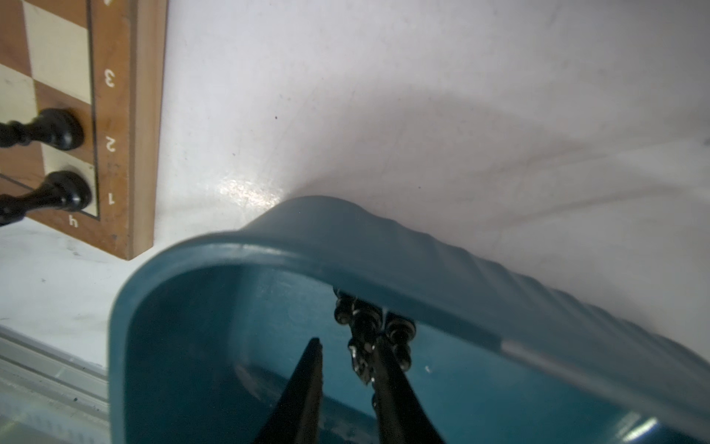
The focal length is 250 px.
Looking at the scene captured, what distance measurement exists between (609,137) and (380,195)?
0.086 meters

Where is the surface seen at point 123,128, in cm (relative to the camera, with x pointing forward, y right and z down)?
(10.2, -9.1, -3.1)

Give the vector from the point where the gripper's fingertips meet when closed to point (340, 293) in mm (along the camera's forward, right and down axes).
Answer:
(22, -1, -13)

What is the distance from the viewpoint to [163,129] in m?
0.116

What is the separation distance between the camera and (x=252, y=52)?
99mm

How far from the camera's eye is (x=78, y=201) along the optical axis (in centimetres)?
11.2

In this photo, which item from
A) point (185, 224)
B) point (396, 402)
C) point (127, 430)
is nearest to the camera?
point (396, 402)

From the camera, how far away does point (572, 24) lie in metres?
0.082

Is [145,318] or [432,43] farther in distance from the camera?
[432,43]

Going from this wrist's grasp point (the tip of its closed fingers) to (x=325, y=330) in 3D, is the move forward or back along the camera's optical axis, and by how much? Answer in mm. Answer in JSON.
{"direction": "forward", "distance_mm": 45}

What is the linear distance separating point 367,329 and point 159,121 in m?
0.132

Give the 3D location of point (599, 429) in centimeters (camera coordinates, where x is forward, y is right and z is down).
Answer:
(13.5, 13.8, 11.2)

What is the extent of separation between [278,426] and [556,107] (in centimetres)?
12.8

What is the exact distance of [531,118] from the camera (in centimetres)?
9.2

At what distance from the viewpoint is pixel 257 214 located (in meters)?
0.124

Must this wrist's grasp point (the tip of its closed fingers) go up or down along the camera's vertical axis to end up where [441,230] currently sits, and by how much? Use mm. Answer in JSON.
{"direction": "up", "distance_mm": 42}

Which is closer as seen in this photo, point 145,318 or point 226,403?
point 145,318

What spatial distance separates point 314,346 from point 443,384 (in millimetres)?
99

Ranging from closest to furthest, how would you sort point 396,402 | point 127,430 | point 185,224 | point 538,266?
1. point 396,402
2. point 127,430
3. point 538,266
4. point 185,224

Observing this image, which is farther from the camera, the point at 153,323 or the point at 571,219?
the point at 571,219

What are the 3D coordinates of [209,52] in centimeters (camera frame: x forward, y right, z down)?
(10.1, -5.6, -6.0)

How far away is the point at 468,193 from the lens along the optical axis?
0.345 feet

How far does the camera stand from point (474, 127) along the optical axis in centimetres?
9.6

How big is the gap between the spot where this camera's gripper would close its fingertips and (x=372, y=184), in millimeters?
64

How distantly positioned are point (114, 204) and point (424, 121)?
14.4 cm

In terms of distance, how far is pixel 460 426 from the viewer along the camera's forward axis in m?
0.151

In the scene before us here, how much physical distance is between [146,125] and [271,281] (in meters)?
0.088
